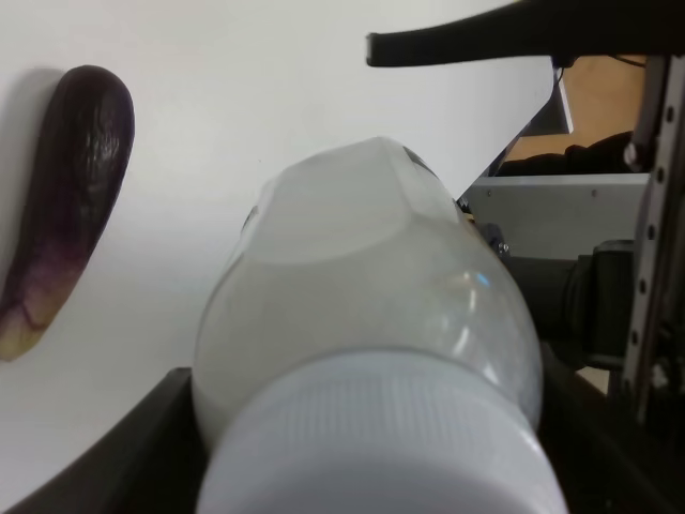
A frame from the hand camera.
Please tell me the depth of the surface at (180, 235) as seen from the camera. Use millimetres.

409 mm.

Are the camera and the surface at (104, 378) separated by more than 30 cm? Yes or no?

Yes.

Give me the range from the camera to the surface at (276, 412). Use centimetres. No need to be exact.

8 cm.

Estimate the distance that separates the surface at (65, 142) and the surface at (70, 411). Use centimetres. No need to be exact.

15 cm.

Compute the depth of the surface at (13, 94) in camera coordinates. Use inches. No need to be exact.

13 in.

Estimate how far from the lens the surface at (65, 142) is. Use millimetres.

316 mm.

